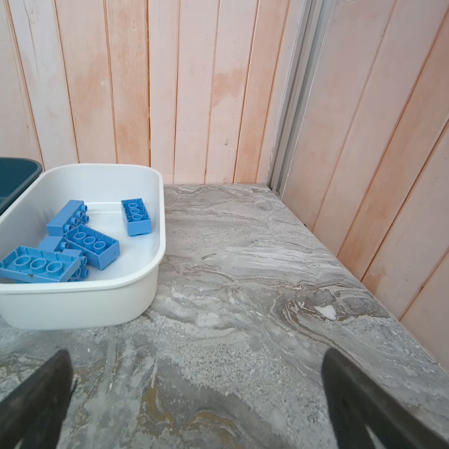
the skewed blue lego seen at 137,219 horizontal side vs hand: Left
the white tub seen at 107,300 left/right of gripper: Left
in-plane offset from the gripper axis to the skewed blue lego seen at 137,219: Left by 9.1 cm, then down by 7.0 cm
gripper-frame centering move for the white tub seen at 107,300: Left by 7.7 cm, then down by 6.0 cm
